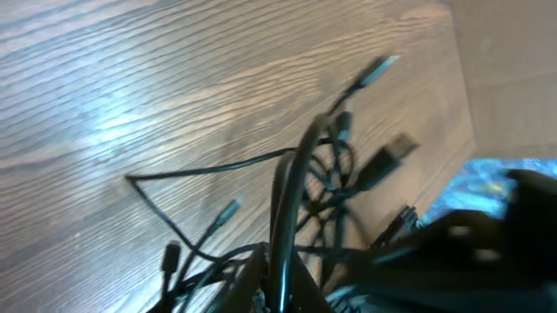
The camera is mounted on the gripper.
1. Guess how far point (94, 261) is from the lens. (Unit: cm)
That's 26.9 cm.
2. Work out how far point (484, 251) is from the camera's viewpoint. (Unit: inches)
It's roughly 5.3 in from the lens.
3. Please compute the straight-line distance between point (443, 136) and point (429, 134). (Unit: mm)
About 71 mm.
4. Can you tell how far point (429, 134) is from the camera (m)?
Approximately 0.655 m.
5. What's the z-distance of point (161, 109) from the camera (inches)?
Approximately 12.0 in.
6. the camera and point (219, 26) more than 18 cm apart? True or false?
True
